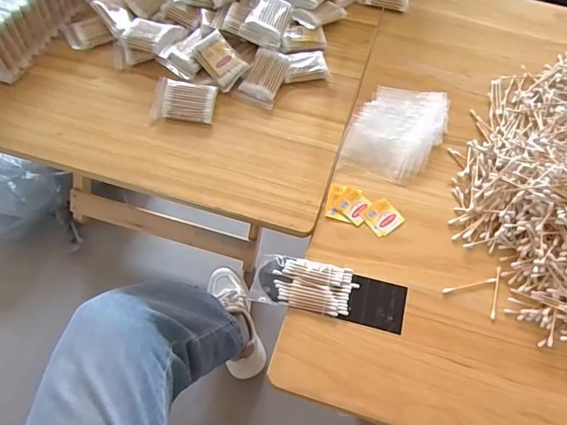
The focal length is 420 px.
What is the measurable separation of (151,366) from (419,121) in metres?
0.492

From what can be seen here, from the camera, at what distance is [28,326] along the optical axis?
1043 millimetres

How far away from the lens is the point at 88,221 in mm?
1112

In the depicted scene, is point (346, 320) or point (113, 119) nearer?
point (346, 320)

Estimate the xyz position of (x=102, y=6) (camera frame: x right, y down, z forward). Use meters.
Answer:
(-0.291, -0.330, 0.687)

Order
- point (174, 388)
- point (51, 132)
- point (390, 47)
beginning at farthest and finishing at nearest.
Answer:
point (390, 47)
point (51, 132)
point (174, 388)

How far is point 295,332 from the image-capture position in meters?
0.482

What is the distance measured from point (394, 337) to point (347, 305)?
0.214 feet

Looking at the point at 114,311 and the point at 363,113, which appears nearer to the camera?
the point at 114,311

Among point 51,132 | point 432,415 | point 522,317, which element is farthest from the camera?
point 51,132

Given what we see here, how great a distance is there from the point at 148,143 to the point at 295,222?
0.797 feet

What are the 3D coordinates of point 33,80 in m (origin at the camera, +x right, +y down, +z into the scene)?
(-0.396, -0.209, 0.674)

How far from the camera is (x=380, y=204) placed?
1.848ft

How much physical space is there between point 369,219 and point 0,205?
3.059ft

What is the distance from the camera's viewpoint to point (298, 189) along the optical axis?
0.577 metres

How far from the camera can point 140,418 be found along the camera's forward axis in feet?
1.459

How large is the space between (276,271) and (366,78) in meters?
0.354

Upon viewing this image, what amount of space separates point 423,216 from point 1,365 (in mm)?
1045

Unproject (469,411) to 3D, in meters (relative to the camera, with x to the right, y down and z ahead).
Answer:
(0.202, 0.216, 0.440)

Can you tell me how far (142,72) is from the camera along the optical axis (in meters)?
0.698

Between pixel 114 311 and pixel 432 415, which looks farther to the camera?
pixel 114 311

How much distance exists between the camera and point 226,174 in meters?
0.582

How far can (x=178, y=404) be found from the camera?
0.880 m
